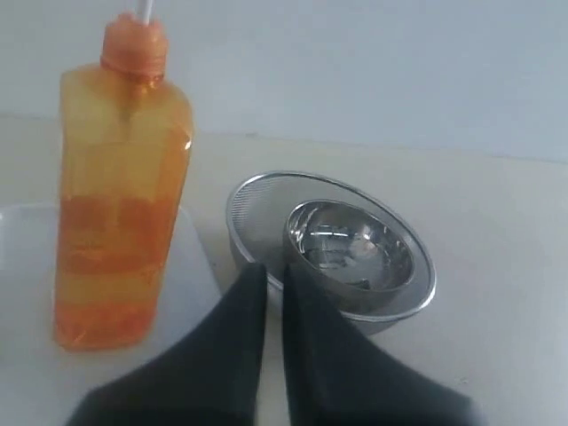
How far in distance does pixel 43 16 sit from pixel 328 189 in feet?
1.28

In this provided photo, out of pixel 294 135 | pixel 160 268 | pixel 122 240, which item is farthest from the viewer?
pixel 294 135

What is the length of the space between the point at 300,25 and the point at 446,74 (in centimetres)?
31.2

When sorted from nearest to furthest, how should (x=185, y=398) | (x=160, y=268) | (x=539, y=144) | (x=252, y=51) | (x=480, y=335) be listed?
1. (x=185, y=398)
2. (x=160, y=268)
3. (x=480, y=335)
4. (x=252, y=51)
5. (x=539, y=144)

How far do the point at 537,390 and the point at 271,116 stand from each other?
50.2cm

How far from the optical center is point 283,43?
63.7cm

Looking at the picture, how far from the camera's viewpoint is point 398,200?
69.5cm

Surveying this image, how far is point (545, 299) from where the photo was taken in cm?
58.7

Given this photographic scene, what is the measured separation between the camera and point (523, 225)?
0.75 meters

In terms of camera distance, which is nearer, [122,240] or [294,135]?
[122,240]

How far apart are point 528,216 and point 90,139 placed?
0.78 metres

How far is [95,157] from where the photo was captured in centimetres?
25.5

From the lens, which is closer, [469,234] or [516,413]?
[516,413]

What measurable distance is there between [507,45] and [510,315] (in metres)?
0.50

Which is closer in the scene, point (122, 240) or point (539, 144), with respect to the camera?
point (122, 240)

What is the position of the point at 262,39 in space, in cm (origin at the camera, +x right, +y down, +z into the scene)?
(-2.7, -21.8, 62.1)

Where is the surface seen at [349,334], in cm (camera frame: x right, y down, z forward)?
(1.2, 2.6, 8.0)

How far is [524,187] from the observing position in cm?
90.4

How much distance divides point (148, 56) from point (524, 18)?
0.75 m

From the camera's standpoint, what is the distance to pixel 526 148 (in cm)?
101.1

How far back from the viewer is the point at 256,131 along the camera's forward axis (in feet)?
2.36

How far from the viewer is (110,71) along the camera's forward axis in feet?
0.85

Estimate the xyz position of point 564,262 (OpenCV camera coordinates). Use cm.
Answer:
(44.3, 10.8, 69.0)
